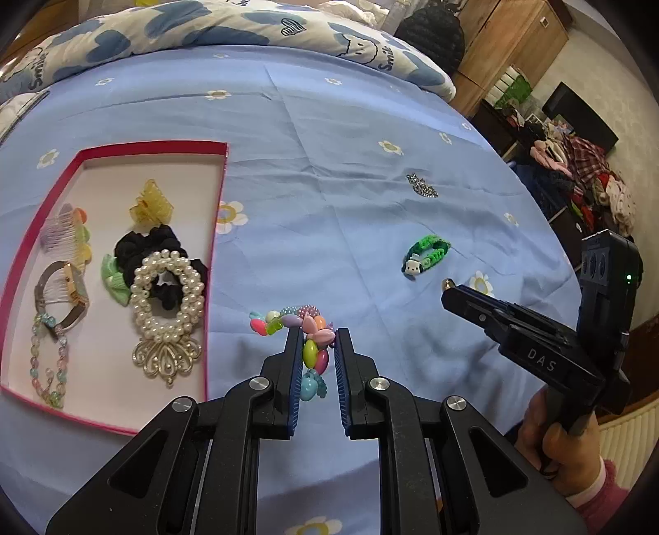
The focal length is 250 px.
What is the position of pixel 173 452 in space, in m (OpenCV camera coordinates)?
(-0.037, 0.046, 0.044)

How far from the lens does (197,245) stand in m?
0.204

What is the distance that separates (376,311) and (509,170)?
85.2 centimetres

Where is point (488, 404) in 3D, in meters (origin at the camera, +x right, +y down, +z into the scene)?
(0.177, 0.139, 0.192)

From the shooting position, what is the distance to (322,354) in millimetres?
116

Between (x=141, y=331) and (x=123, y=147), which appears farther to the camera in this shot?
(x=123, y=147)

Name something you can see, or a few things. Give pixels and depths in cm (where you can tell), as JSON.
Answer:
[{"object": "red-rimmed jewelry tray", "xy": [216, 231], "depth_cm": 21.8}, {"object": "colourful bead bracelet", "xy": [313, 354]}, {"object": "pearl scrunchie", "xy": [167, 296], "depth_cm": 15.2}]

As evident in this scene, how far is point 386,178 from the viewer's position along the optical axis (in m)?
0.353

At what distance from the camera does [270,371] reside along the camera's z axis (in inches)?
3.38

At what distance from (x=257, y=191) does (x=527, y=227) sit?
0.629 meters

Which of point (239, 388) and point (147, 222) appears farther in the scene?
point (147, 222)

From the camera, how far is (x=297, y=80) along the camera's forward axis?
0.471 meters

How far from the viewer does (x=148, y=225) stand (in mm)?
196

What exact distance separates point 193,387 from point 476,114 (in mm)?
2403

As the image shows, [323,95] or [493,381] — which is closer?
[493,381]

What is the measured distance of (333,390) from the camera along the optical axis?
0.172 m

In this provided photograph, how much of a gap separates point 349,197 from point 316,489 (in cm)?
29.7

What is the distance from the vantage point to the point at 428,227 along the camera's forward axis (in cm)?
31.8
